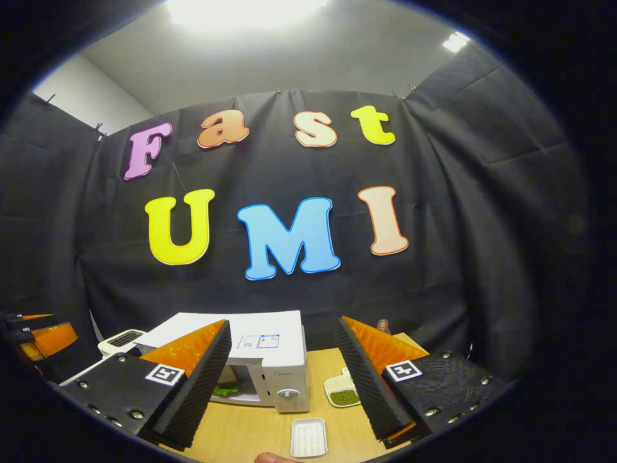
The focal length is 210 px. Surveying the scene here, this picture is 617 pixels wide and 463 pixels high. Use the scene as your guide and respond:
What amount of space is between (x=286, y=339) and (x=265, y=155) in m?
0.70

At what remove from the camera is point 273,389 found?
28.2 cm

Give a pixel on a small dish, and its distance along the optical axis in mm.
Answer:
[342,385], 414 mm

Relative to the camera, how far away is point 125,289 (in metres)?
0.56

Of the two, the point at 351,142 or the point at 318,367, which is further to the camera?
the point at 351,142

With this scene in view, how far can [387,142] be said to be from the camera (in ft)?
2.59

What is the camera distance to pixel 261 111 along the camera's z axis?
0.74m

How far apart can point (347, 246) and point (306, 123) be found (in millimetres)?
602

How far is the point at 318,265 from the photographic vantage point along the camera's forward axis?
28.01 inches

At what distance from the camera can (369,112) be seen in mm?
805

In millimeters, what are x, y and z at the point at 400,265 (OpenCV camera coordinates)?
(361, 146, 730)

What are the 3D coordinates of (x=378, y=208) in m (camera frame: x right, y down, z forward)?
(0.271, -0.098, 0.749)

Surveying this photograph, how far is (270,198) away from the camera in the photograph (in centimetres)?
71.8

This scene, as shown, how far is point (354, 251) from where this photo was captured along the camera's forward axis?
73.4 centimetres

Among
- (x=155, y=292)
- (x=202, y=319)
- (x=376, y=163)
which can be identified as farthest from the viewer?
(x=376, y=163)

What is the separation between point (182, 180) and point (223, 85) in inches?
56.87

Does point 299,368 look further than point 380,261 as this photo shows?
No

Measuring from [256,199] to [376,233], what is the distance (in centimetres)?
46.2
